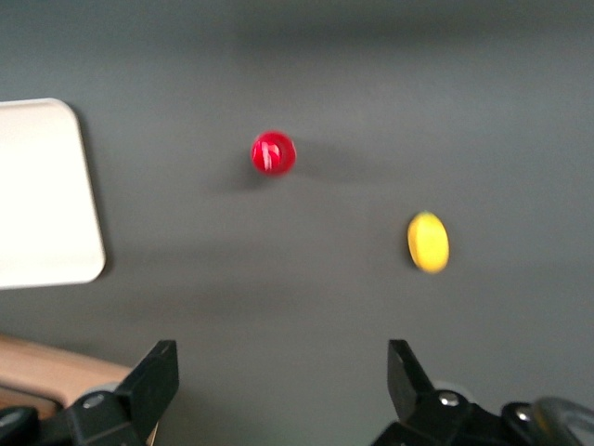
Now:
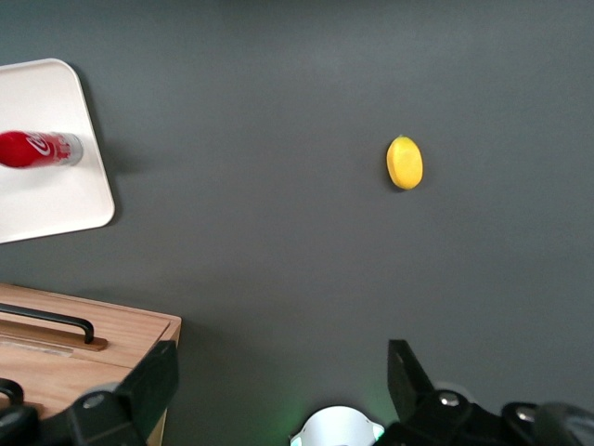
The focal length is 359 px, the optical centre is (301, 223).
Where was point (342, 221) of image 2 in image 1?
[353, 295]
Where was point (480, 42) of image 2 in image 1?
[523, 115]
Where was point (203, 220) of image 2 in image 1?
[201, 282]
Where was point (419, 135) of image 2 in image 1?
[446, 210]
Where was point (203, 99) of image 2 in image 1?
[212, 154]
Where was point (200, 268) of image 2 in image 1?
[193, 331]
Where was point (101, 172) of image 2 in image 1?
[94, 223]
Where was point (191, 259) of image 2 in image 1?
[185, 322]
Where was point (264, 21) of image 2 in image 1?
[286, 75]
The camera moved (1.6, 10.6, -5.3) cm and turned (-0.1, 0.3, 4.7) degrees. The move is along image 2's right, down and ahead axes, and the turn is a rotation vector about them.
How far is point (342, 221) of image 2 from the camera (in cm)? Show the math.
Same point in image 1: (353, 295)
Lens distortion: small
With the camera's turn undone = (353, 295) rotated by (0.1, -0.3, -4.7) degrees = (357, 290)
Shift in y = 290 - 221 = 69 px
Pixels from centre = 290 - 223 = 67 px
Depth = (focal length * move down - pixels from centre * move ahead) / shift = (359 * 10.6 - 67 * (-5.3)) / 69 = (3805.4 - (-355.1)) / 69 = 4160.5 / 69 = 60.3 cm
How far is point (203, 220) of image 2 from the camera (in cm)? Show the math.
Same point in image 1: (201, 282)
Lens distortion: small
With the camera's turn undone = (201, 282) rotated by (0.1, -0.3, -4.7) degrees = (204, 290)
Shift in y = 290 - 220 = 70 px
Pixels from centre = 290 - 223 = 67 px
Depth = (focal length * move down - pixels from centre * move ahead) / shift = (359 * 10.6 - 67 * (-5.3)) / 70 = (3805.4 - (-355.1)) / 70 = 4160.5 / 70 = 59.4 cm
